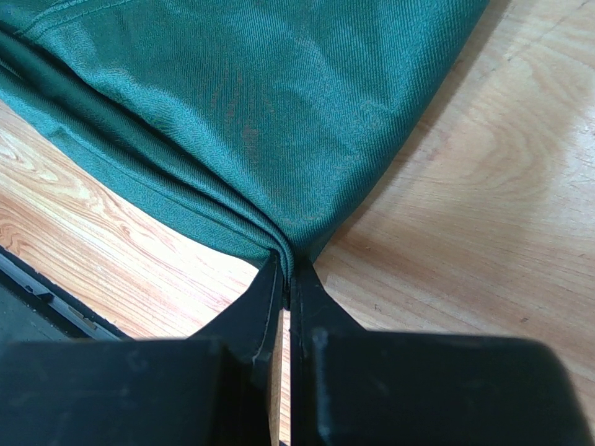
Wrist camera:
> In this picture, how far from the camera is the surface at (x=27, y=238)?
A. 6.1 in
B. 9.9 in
B
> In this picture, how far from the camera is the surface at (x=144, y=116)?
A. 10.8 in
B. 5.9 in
B
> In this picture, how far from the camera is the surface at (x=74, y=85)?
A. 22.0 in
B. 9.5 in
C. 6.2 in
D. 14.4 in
C
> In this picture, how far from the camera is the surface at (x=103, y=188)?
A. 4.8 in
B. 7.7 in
B
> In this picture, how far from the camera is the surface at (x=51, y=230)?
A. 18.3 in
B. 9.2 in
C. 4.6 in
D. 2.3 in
B
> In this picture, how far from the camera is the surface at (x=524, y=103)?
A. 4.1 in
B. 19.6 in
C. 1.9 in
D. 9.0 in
A
